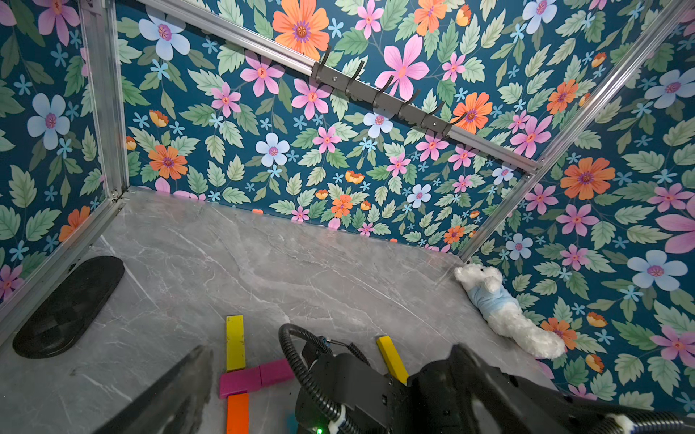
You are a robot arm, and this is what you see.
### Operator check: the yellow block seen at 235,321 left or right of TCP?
left

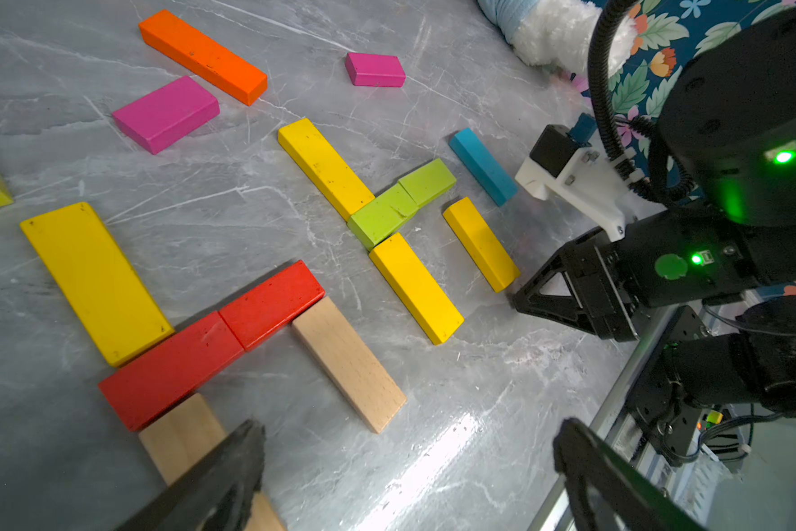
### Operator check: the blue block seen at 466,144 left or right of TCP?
right

